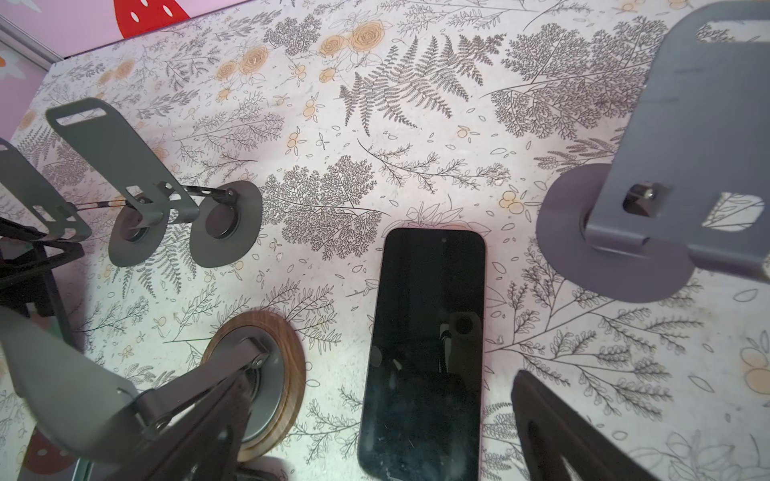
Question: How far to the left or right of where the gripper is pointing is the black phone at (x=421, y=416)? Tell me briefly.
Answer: Just about 0.026 m right.

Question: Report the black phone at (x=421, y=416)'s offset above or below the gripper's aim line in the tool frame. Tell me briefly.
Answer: Just 0.079 m down.

